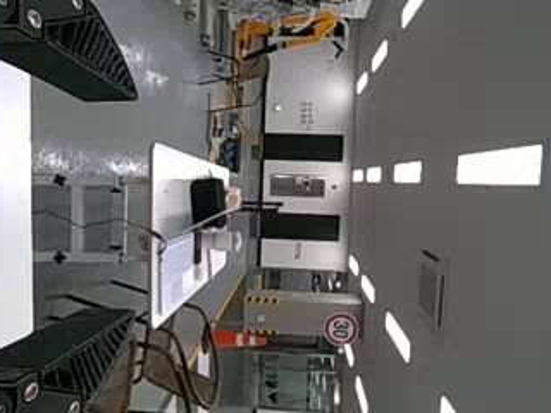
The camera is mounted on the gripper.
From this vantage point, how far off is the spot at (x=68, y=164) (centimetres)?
190.3 centimetres

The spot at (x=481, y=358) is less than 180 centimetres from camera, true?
No

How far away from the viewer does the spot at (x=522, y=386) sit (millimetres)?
2525 millimetres

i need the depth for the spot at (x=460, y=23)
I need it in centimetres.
374.8 centimetres

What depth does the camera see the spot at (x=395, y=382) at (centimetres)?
550.1 centimetres

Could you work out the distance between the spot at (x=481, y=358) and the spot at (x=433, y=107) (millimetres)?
2822 millimetres

